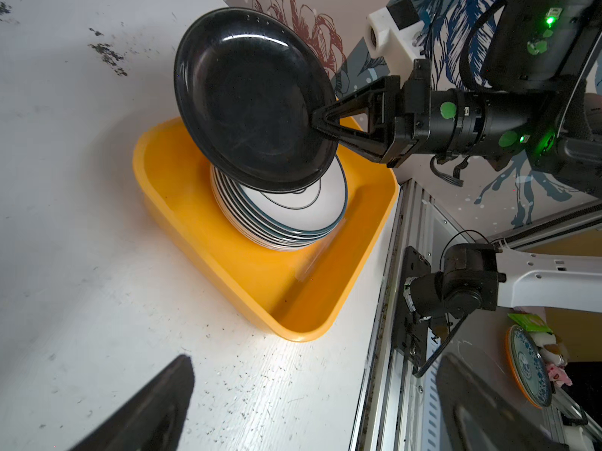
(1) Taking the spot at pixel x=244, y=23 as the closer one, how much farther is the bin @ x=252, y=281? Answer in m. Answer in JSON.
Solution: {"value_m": 0.090}
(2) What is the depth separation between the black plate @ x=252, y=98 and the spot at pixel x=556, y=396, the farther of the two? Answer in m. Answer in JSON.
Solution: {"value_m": 0.350}
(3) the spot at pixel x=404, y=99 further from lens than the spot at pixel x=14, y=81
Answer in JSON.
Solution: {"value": false}
